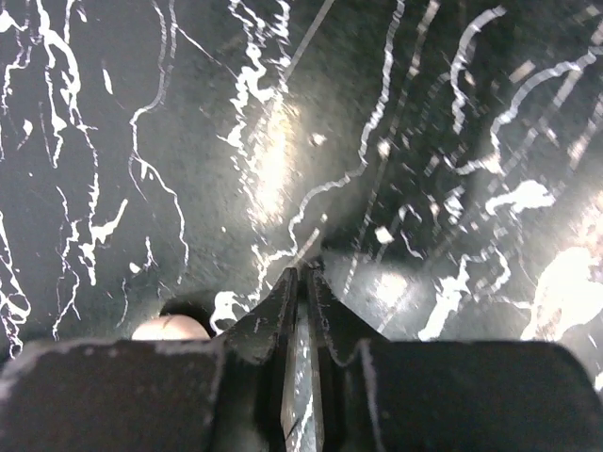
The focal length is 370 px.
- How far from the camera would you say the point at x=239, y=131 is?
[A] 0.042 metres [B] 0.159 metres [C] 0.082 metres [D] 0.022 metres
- [B] 0.159 metres
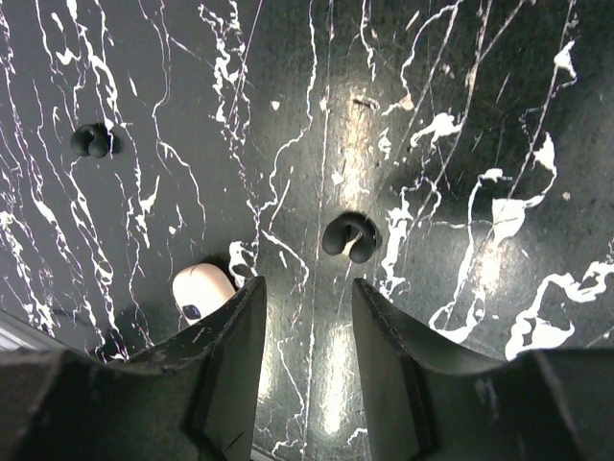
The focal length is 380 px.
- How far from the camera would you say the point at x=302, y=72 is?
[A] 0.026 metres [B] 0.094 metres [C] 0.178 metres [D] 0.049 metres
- [C] 0.178 metres
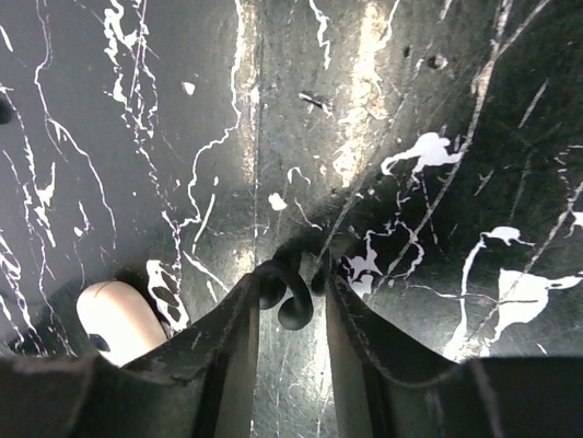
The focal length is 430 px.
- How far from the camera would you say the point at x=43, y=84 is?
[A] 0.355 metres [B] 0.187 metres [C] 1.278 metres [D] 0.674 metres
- [B] 0.187 metres
